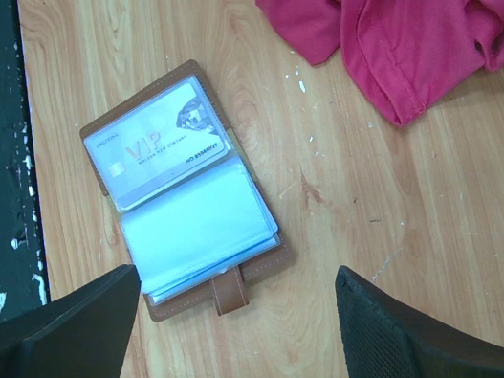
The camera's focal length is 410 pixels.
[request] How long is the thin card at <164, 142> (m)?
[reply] 0.092
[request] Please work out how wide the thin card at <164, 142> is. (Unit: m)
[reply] 0.060
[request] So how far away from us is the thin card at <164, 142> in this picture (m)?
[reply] 0.288
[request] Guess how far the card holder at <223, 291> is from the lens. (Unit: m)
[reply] 0.263
